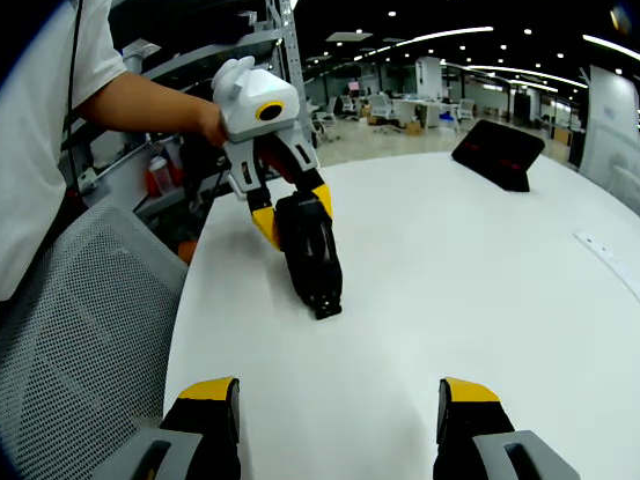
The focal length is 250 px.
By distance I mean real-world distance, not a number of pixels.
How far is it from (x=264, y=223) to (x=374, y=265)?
0.124m

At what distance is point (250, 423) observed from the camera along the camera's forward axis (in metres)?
0.132

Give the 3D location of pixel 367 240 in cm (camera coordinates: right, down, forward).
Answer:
(5.8, 0.0, 29.6)

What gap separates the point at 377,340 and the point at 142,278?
277 mm

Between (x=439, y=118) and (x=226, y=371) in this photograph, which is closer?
(x=226, y=371)

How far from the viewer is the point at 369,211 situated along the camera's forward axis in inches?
14.17

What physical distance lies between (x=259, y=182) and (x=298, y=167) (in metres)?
0.046

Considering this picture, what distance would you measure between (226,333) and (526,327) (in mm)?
272

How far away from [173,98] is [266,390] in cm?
35.9

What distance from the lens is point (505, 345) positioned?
14.1 cm

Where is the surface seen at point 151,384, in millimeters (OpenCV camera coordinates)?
(-179, 142, 174)

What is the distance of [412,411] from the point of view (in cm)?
12.3

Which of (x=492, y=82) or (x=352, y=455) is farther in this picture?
(x=492, y=82)

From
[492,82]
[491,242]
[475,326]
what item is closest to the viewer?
[475,326]

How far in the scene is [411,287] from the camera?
21.6 cm

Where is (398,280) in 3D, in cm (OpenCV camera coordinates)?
(7.6, 3.9, 22.7)

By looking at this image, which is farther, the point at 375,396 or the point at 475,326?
the point at 475,326

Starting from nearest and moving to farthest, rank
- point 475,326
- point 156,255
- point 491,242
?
point 475,326
point 491,242
point 156,255

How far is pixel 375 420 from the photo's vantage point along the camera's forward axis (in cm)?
12.4

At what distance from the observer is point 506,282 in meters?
0.191

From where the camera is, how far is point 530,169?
464 millimetres

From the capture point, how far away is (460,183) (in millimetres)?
406

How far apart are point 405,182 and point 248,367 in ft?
1.319
